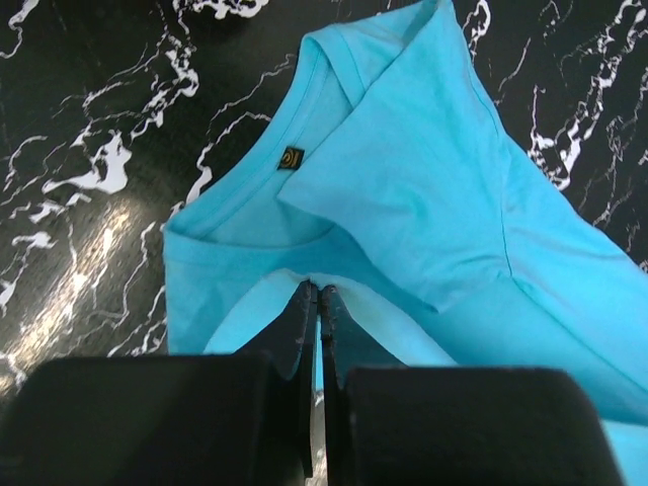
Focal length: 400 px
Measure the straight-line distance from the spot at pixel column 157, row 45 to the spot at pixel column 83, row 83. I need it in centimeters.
~5 cm

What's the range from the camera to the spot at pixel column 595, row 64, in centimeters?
It's about 34 cm away.

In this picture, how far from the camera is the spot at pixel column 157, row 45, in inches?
The spot at pixel column 157, row 45 sits about 10 in away.

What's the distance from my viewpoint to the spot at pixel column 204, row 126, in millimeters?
About 267 mm from the camera.

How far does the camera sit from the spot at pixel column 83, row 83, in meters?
Somewhere near 0.25 m.

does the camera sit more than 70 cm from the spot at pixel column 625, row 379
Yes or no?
no

